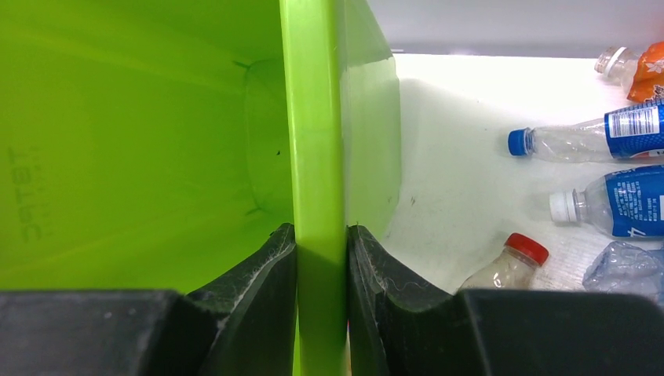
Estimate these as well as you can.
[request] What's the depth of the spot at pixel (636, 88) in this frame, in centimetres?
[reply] 33.7 centimetres
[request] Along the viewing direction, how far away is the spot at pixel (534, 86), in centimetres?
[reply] 41.9 centimetres
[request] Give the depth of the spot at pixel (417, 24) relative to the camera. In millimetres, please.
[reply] 479 millimetres
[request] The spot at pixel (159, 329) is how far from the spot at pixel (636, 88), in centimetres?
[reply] 45.5 centimetres
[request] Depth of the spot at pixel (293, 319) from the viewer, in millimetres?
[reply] 115 millimetres
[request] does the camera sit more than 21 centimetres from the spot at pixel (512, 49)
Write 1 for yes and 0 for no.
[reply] 1
